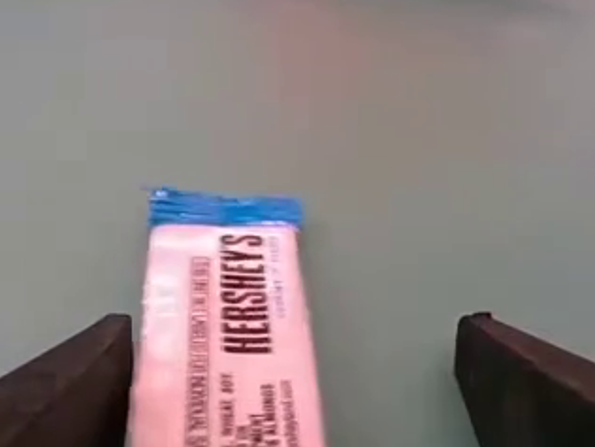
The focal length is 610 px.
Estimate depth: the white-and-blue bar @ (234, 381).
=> 9.5 cm
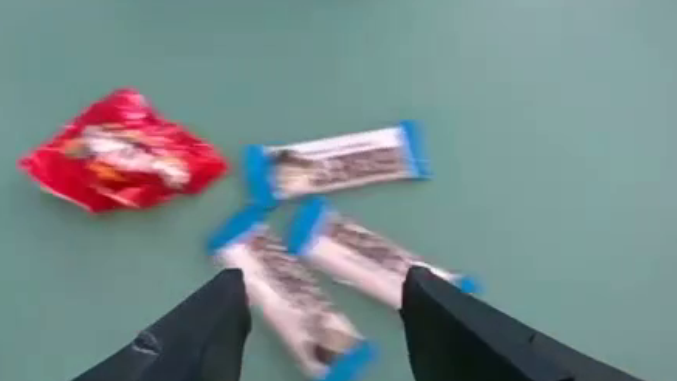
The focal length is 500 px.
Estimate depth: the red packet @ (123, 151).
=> 23.6 cm
